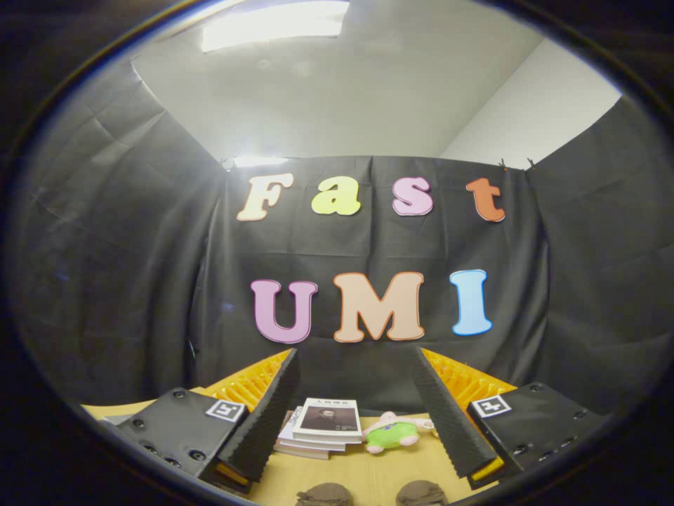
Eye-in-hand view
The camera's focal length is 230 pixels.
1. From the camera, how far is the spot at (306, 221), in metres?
Roughly 1.027m.
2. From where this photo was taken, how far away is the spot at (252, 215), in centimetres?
I'd say 108.8cm.
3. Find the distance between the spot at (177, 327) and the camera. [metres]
I'd say 0.793m.
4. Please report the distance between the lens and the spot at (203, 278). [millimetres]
Around 962mm.
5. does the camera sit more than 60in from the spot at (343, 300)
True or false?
False.
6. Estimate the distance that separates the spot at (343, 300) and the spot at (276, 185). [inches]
They're about 29.8in apart.
